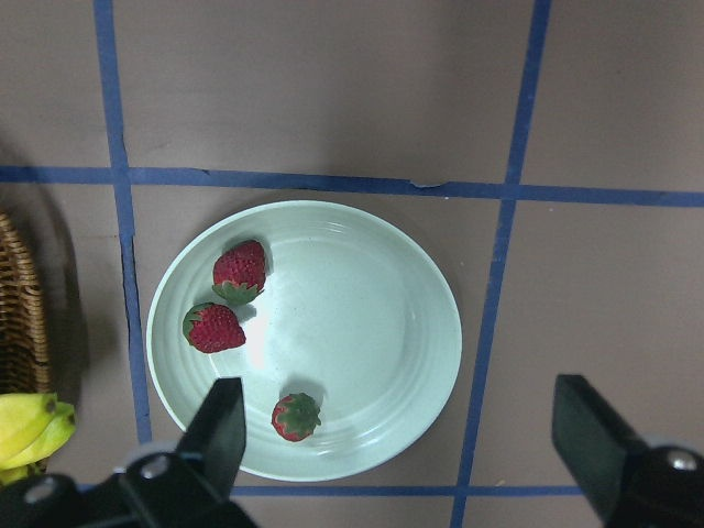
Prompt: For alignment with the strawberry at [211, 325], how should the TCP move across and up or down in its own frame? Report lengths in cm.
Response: The in-plane displacement from the gripper axis to the strawberry at [211, 325] amounts to 10.4 cm to the left and 3.0 cm down.

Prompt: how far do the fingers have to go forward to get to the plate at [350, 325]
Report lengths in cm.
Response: 17.6 cm more.

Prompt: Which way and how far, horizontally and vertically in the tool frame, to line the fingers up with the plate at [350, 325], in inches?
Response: The in-plane displacement from the gripper axis to the plate at [350, 325] amounts to 0.9 in to the left and 1.6 in down.

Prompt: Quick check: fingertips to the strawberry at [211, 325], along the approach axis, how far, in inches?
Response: It's 5.7 in.

